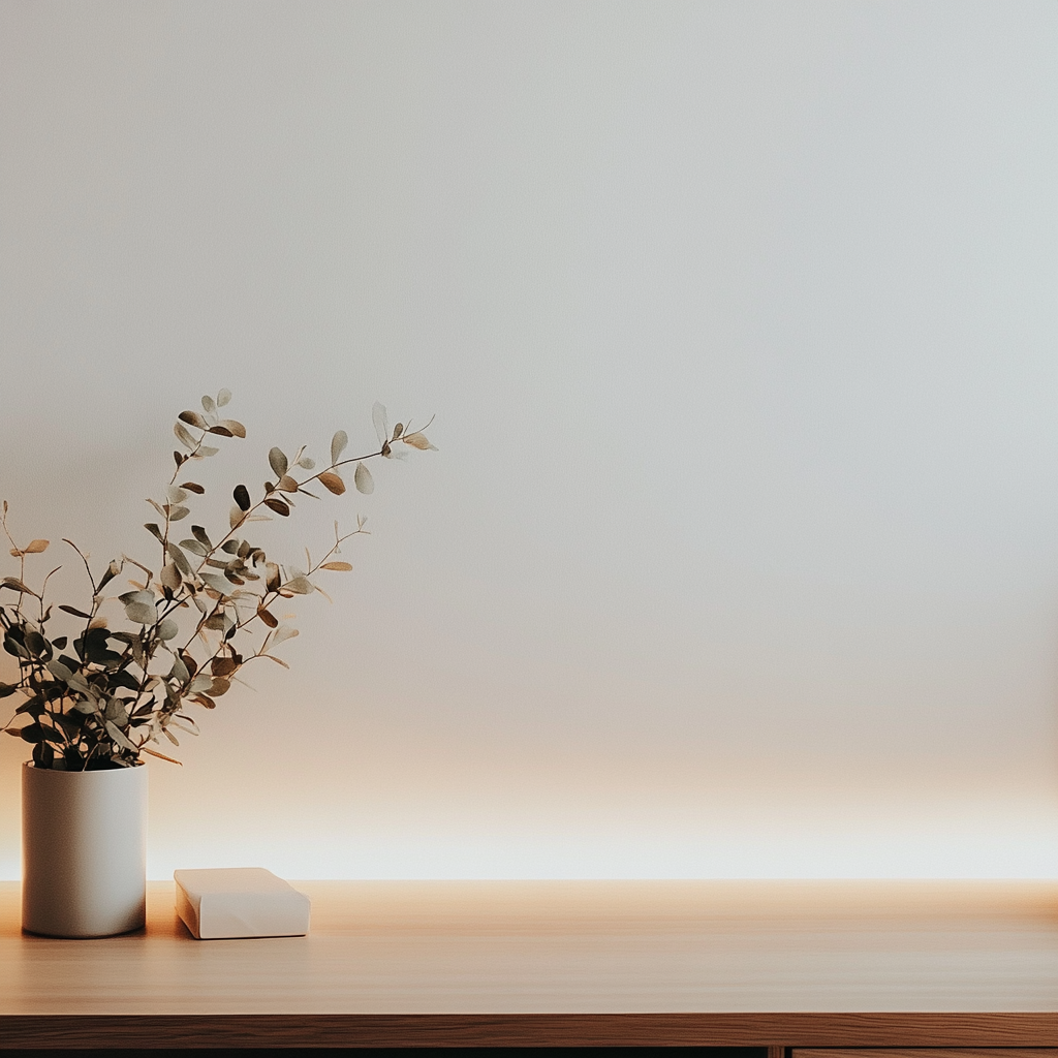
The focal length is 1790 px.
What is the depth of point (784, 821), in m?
2.081
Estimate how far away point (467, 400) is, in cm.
205.1
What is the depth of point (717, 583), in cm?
207.7
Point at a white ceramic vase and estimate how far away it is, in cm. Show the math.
Location: (84, 851)
Edge pixels: (82, 936), (86, 772)
Apparent size = √((86 − 82)² + (936 − 772)²) = 164 px
Physical size ≈ 16.5 cm
Distance from the camera = focal length × physical size / apparent size = 1790 × 16.5 / 164 = 180.1 cm
